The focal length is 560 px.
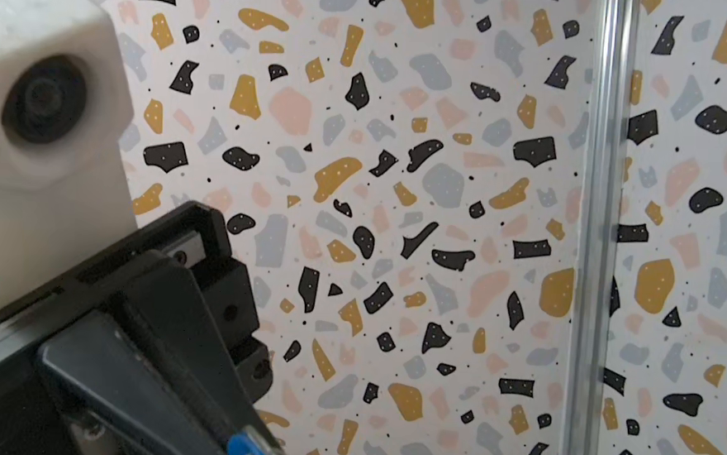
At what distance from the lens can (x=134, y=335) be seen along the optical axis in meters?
0.135

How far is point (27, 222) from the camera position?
0.417 ft

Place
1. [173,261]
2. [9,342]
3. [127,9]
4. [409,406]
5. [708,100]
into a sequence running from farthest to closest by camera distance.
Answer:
[409,406] > [708,100] > [127,9] > [173,261] > [9,342]

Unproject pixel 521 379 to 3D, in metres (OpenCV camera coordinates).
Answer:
(0.215, 0.208, 0.865)

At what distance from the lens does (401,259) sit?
814 mm

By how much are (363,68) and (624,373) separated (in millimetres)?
514

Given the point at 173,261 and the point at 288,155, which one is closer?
the point at 173,261

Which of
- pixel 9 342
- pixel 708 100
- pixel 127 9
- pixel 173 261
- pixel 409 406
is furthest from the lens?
pixel 409 406

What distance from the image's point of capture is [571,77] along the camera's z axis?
87.2cm

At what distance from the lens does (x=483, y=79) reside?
2.765ft

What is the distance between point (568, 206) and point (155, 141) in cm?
57.6

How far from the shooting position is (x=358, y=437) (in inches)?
31.42

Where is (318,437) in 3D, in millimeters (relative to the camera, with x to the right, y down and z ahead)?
(-66, 281, 781)

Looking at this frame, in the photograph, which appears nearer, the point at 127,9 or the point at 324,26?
the point at 127,9

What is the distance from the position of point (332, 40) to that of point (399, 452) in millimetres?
547

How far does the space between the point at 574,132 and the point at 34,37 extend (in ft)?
2.801

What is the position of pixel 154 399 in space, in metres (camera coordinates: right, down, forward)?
(-0.048, 0.037, 0.119)

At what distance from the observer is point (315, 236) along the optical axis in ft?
2.558

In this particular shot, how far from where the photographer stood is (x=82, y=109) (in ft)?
0.359

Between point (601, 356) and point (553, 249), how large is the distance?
154mm

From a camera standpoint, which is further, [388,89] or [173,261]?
[388,89]

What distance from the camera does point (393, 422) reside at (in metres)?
0.813

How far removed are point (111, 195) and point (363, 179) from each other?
0.656 meters
